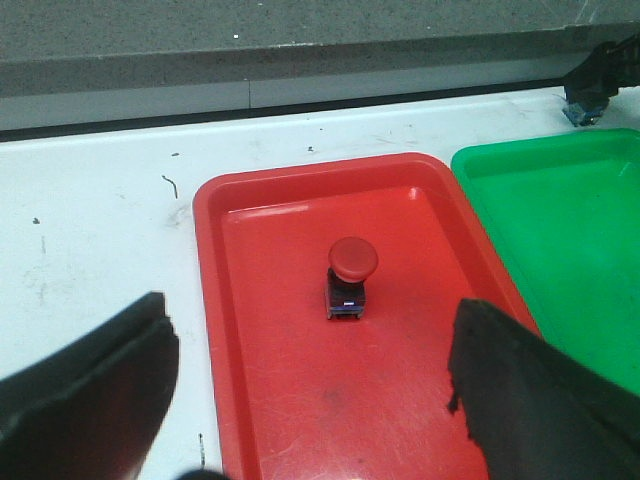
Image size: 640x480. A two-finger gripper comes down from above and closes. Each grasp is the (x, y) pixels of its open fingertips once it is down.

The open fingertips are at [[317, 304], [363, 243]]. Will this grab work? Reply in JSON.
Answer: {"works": true}

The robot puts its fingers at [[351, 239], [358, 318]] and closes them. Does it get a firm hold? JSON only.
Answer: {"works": true}

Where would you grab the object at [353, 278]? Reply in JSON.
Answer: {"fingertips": [[313, 267], [385, 285]]}

